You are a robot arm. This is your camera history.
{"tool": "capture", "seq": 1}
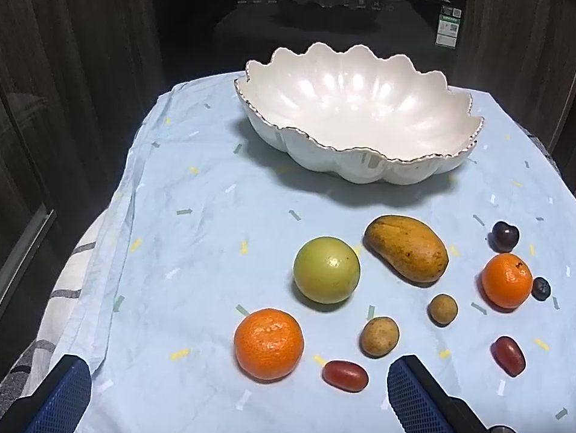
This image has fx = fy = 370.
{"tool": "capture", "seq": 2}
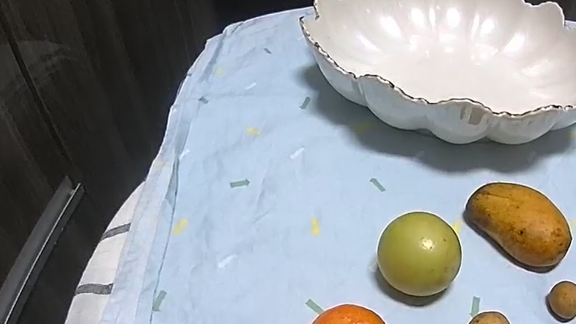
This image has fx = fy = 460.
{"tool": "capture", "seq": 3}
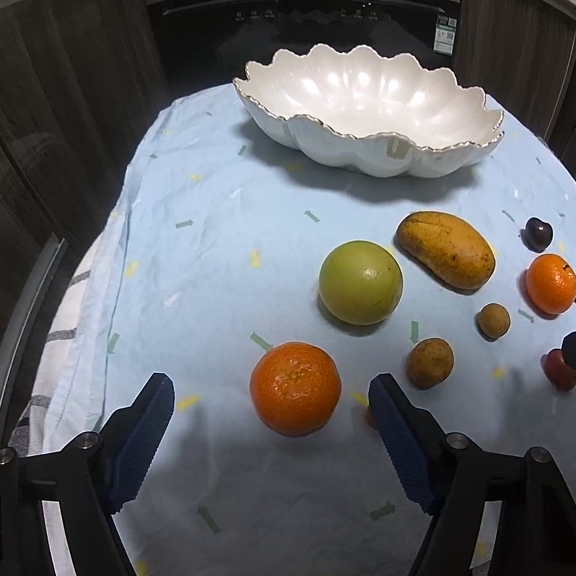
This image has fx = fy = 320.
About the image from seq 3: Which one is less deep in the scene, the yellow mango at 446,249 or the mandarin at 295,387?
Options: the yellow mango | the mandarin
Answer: the mandarin
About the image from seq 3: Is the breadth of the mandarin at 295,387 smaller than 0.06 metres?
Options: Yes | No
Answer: Yes
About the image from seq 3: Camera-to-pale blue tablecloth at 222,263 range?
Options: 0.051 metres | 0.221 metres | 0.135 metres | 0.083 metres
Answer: 0.221 metres
